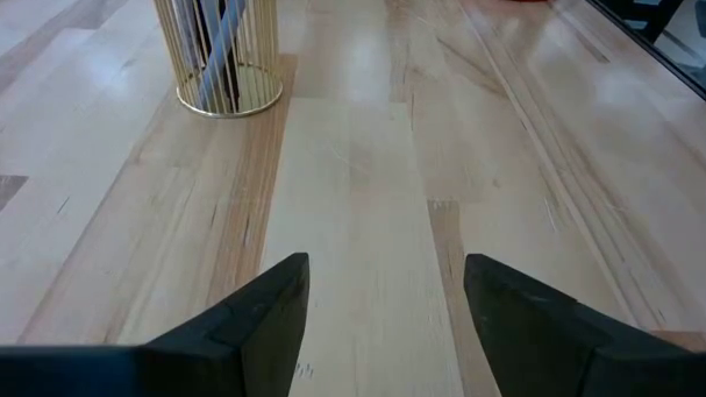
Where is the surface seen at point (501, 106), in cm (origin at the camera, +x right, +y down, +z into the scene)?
(12.7, -7.8, 32.0)

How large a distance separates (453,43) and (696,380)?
405 millimetres

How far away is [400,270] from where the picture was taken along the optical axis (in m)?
0.20

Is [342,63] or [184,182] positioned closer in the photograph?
[184,182]

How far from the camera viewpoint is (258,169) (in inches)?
9.52

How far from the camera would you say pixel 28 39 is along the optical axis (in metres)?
0.33

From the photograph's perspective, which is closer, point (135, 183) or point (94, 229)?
point (94, 229)

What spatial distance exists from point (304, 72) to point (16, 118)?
208 millimetres

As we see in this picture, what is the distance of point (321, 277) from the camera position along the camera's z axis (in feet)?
0.63

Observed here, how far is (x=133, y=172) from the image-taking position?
0.756 feet

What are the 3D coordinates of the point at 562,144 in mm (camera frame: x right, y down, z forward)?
(162, -41, 289)

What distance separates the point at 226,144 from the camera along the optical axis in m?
0.26

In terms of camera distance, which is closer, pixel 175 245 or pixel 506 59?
pixel 175 245

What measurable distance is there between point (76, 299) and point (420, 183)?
0.644 feet

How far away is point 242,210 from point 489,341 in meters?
0.16

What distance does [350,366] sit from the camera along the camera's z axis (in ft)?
0.54

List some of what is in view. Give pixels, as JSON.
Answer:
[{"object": "gold wire pen holder", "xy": [218, 49]}]

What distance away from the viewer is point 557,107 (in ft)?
1.07
